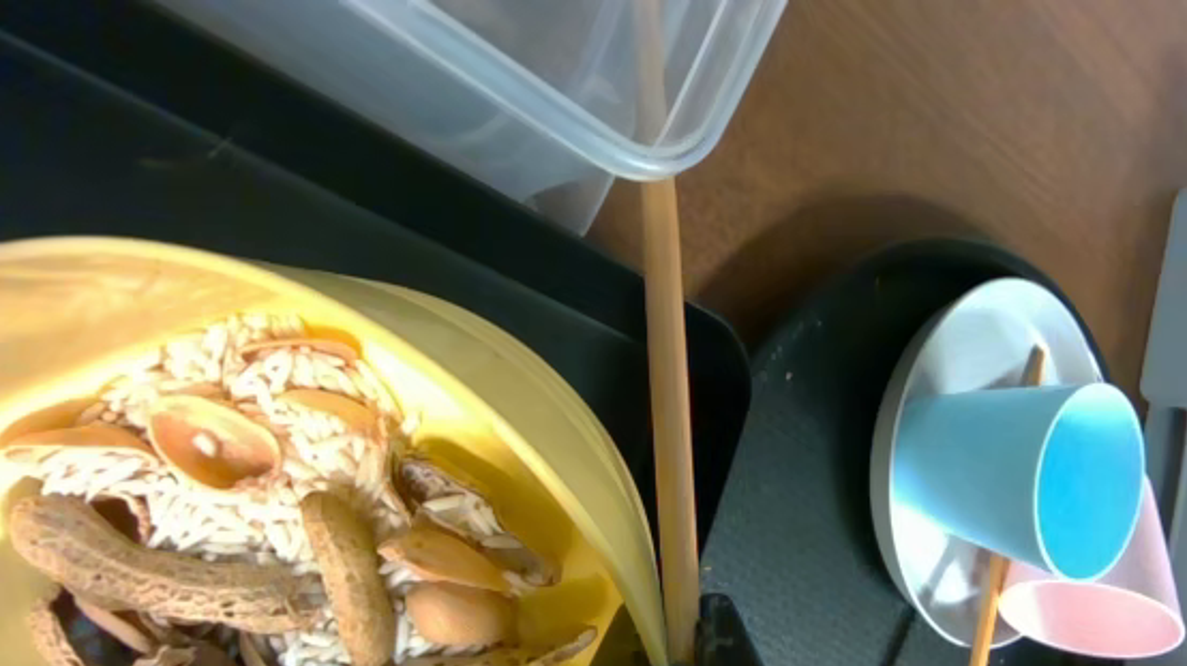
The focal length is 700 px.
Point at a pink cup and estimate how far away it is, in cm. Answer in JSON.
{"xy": [1106, 617], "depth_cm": 31.7}
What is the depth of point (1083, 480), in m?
0.28
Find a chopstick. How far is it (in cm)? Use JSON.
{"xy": [993, 602], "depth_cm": 34.7}
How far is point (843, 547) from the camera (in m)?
0.32
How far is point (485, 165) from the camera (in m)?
0.22
